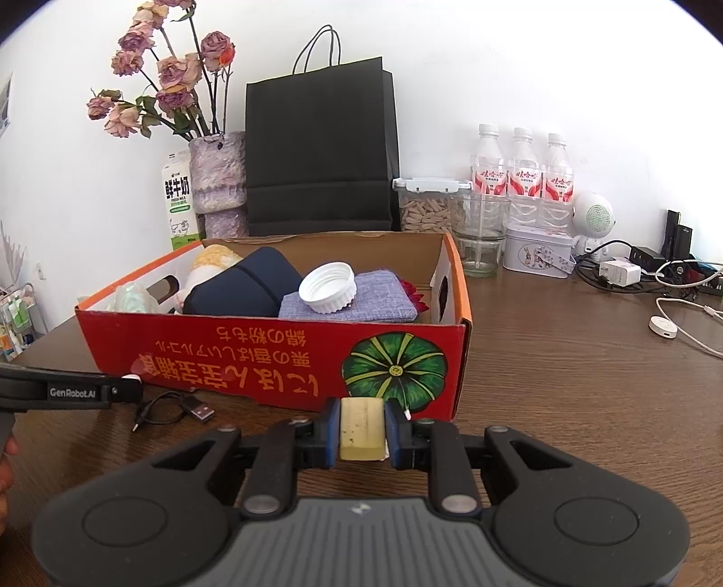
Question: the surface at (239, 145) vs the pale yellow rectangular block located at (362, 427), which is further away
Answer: Between the surface at (239, 145) and the pale yellow rectangular block located at (362, 427), the object deeper in the scene is the surface at (239, 145).

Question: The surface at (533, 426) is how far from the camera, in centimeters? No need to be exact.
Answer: Relative to the camera, the surface at (533, 426) sits at a depth of 19 cm.

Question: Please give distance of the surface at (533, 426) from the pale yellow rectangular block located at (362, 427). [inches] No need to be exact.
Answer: Measured in 3D, the distance from the surface at (533, 426) to the pale yellow rectangular block located at (362, 427) is 5 in.

